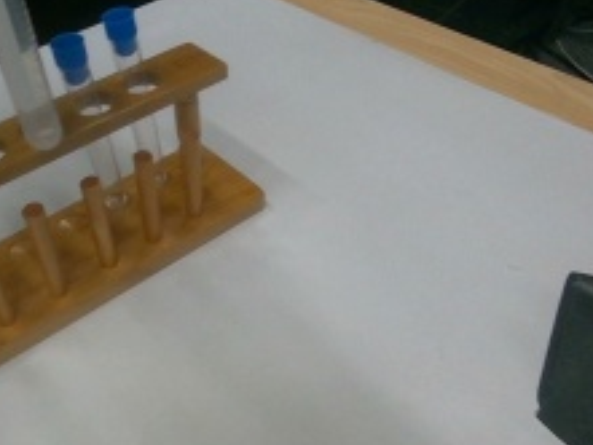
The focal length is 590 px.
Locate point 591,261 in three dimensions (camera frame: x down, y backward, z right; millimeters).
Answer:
(22, -349, 158)

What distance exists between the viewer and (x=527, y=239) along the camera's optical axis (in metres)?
0.358

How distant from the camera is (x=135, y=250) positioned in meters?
0.312

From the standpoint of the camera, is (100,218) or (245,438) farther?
(100,218)

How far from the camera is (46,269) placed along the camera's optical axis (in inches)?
10.64

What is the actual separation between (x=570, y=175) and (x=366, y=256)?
0.503 feet

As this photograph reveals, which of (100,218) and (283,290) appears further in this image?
(283,290)

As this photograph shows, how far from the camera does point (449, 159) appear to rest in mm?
410

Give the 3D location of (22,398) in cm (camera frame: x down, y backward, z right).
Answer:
(8.4, -25.6, -13.0)

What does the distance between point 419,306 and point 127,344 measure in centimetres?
15.2

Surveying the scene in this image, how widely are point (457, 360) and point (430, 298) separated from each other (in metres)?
0.038

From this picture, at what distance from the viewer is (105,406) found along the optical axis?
258 mm

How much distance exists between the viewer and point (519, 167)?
1.336 ft

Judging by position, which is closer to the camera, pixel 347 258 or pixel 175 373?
pixel 175 373

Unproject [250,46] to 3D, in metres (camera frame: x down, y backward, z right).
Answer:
(-0.150, -0.512, -0.041)

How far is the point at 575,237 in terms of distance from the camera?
36.2cm

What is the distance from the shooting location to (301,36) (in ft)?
1.728

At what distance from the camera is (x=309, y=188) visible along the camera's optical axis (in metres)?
0.380

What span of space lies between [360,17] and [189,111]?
0.317 m

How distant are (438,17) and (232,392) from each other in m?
1.468

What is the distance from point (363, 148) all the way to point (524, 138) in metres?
0.109

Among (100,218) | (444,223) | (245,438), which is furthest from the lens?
(444,223)

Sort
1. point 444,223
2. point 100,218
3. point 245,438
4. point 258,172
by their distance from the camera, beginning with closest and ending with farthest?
1. point 245,438
2. point 100,218
3. point 444,223
4. point 258,172
